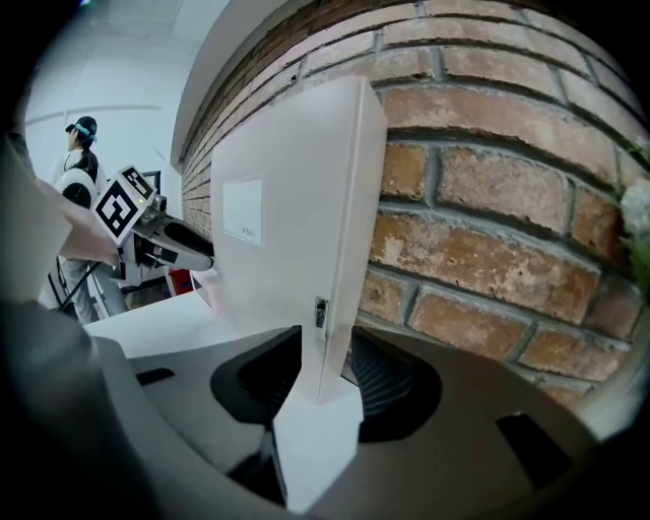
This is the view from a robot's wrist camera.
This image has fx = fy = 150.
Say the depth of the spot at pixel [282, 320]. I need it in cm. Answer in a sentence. Seen from the camera, the spot at pixel [282, 320] lies at a depth of 13.1 cm.
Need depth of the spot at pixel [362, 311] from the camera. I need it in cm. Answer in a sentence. Measured from the camera, the spot at pixel [362, 311] is 16.3 cm away.
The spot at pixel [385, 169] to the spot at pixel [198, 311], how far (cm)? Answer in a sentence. The real-world distance between the spot at pixel [385, 169] and the spot at pixel [198, 311] is approximately 43.6 cm.
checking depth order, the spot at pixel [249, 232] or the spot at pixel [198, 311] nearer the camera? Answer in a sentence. Of the spot at pixel [249, 232] and the spot at pixel [198, 311], nearest the camera position is the spot at pixel [249, 232].
